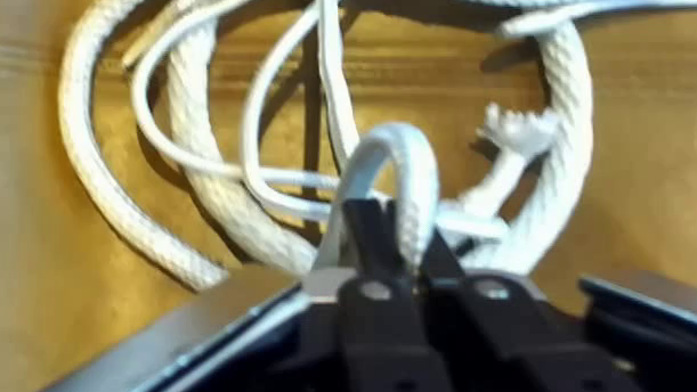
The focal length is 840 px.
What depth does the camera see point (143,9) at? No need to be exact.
373 millimeters
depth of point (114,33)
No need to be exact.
370 millimeters
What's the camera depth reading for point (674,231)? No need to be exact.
386 millimeters
